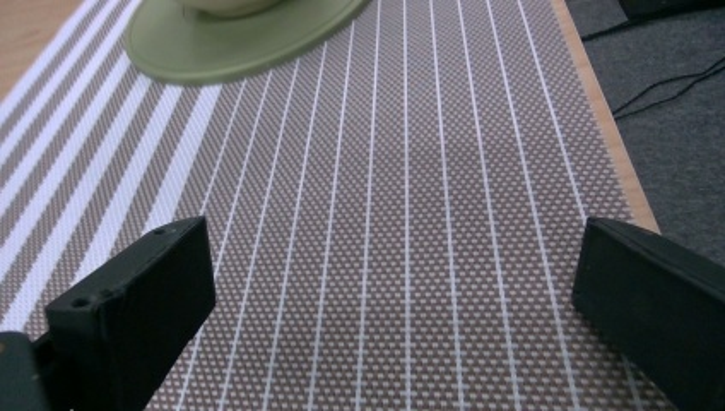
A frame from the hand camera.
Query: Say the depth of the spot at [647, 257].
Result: I'd say 6.6 cm.
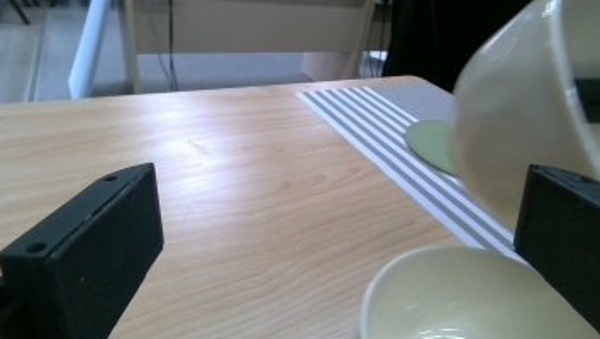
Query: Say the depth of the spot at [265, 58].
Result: I'd say 266.4 cm.
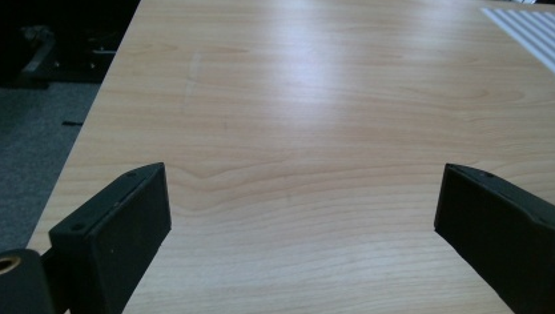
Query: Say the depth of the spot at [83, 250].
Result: I'd say 5.7 cm.
